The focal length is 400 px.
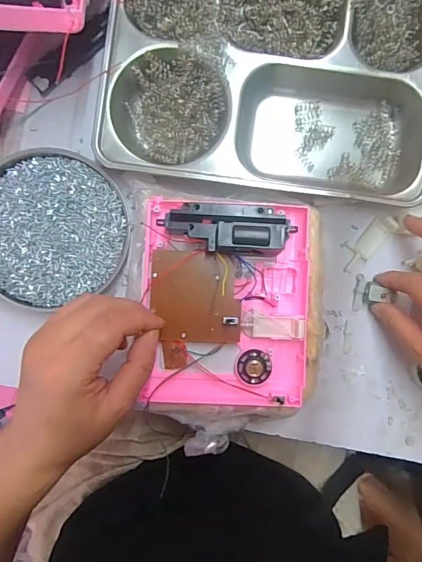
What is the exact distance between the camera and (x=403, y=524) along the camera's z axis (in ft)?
2.774

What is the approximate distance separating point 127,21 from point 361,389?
37.9cm

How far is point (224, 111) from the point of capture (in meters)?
0.338

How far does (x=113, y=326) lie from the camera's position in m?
0.264

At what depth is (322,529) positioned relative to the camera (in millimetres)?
410

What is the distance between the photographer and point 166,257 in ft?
1.091

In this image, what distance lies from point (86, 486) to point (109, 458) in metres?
0.039

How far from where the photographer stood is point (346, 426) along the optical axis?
0.367 meters

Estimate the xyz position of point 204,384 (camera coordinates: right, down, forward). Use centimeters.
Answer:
(-0.5, 8.4, 33.2)

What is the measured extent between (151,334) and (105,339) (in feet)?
0.121

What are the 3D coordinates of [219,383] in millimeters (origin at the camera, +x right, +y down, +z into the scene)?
(7, 83, 332)

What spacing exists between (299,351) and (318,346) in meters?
0.016

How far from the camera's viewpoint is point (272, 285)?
1.098 feet

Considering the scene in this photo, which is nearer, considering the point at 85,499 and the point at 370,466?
the point at 85,499

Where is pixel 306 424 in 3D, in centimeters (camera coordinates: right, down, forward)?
(8.6, 12.9, 36.7)

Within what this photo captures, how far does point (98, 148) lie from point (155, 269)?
0.361ft

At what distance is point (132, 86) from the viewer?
35.3cm

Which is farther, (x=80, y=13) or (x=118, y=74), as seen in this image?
(x=118, y=74)

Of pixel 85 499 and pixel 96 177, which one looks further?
pixel 85 499

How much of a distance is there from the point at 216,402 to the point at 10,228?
22.3 cm

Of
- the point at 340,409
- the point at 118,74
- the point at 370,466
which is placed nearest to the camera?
the point at 118,74

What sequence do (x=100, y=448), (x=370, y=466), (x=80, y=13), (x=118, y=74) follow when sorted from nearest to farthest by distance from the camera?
(x=80, y=13) < (x=118, y=74) < (x=100, y=448) < (x=370, y=466)

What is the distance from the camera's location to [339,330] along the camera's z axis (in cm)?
36.9
